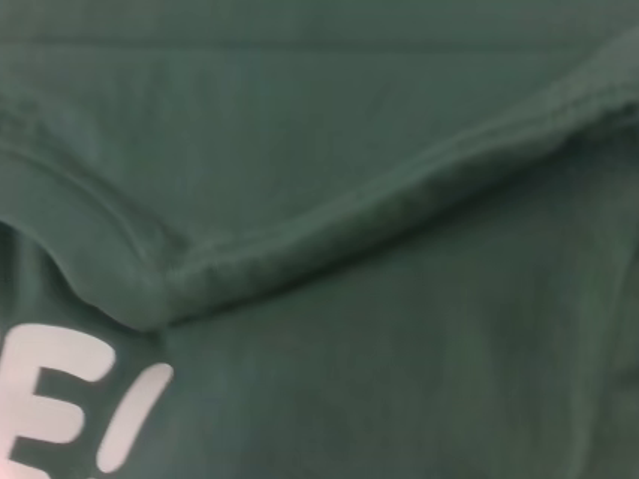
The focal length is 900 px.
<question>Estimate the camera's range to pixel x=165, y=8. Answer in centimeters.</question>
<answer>around 32.1 centimeters</answer>
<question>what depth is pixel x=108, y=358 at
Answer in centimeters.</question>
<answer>around 27.7 centimeters</answer>
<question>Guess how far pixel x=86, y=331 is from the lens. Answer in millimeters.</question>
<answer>around 285 millimeters</answer>
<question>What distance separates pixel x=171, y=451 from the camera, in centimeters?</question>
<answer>around 25.6 centimeters</answer>
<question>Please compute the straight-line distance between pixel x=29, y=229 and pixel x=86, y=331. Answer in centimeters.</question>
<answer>around 3.9 centimeters</answer>
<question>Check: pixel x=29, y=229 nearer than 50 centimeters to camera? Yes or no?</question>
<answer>yes</answer>
